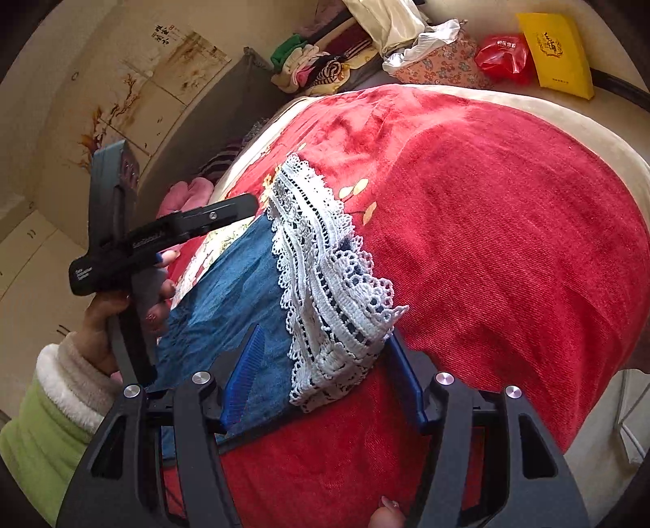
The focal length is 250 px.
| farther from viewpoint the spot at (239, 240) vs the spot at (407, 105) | The spot at (239, 240) |
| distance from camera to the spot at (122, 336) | 16 cm |
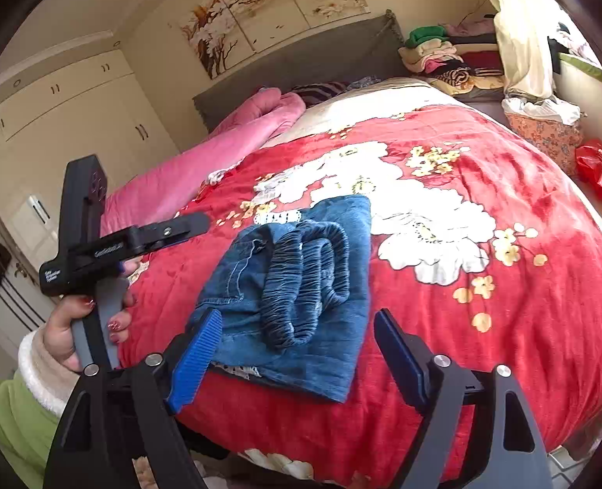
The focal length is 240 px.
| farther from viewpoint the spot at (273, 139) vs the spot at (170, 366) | The spot at (273, 139) |
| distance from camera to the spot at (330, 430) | 14 cm |
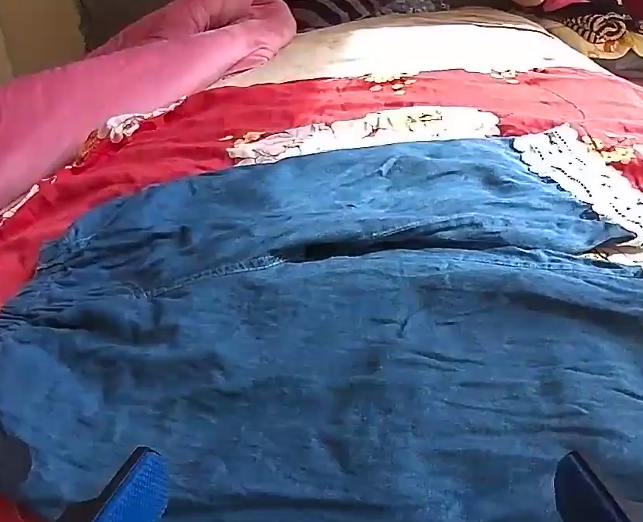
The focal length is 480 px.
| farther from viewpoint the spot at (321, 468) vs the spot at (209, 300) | The spot at (209, 300) |
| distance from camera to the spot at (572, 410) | 18 cm |
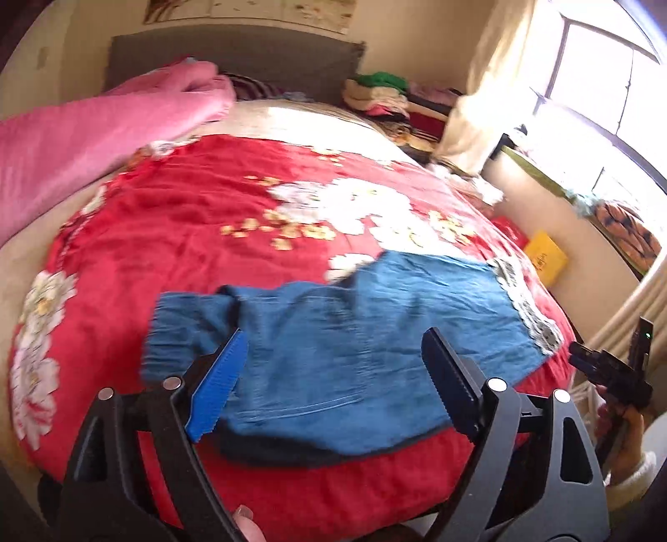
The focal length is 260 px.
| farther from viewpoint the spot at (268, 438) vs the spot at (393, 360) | The spot at (393, 360) |
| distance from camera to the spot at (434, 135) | 163 cm |
